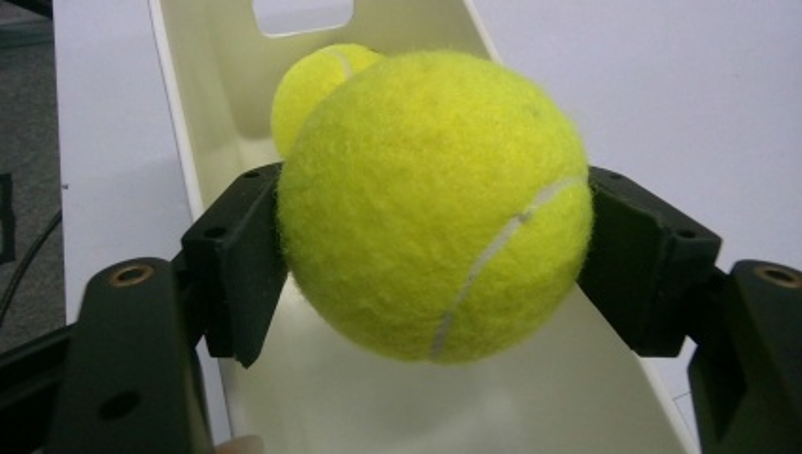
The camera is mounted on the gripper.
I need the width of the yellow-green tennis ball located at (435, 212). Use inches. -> About 2.1 inches
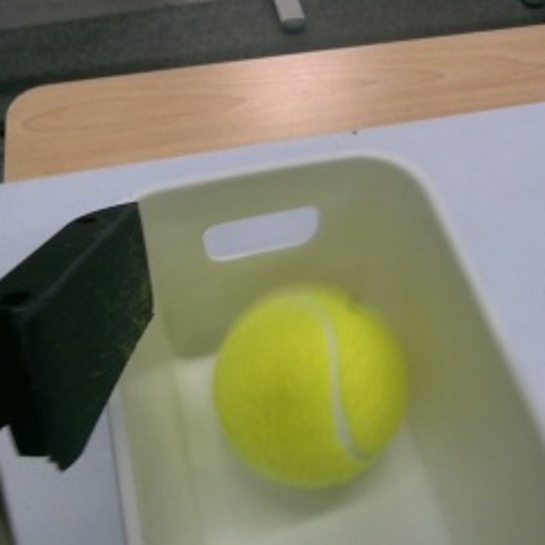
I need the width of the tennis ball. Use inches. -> About 2.4 inches
